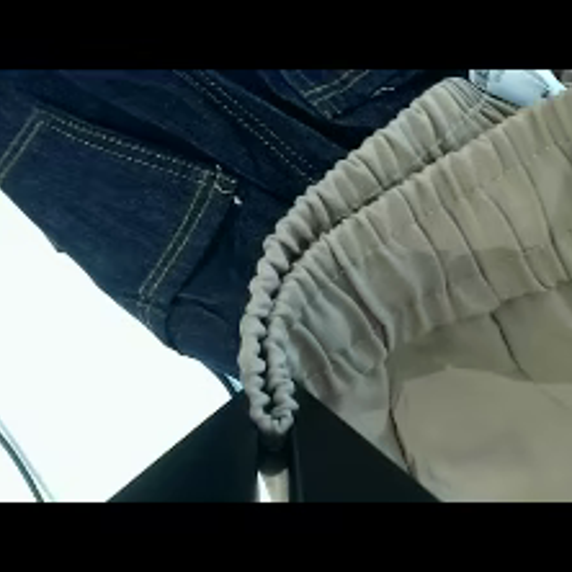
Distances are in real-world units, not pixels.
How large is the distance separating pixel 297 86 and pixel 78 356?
0.660 feet

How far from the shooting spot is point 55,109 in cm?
30.9

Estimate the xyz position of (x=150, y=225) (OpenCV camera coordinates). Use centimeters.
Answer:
(-6.7, -3.0, 30.4)

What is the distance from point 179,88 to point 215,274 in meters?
0.091

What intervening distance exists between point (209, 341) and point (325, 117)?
118mm

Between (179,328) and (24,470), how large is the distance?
0.168 metres

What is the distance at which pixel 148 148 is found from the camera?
306mm

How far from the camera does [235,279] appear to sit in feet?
0.960

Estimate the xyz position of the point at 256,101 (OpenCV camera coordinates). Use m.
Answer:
(-0.014, -0.087, 0.293)

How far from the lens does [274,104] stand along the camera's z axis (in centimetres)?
29.4

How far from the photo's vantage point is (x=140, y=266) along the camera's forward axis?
302 mm

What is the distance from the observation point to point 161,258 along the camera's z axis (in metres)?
0.300

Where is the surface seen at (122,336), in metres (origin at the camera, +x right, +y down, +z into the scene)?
(-0.095, 0.029, 0.357)

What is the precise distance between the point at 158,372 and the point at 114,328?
0.038 m

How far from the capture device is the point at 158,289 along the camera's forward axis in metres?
0.296

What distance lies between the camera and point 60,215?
31.6 centimetres

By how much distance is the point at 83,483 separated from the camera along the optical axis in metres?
0.364

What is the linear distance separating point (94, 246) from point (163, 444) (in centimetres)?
12.0
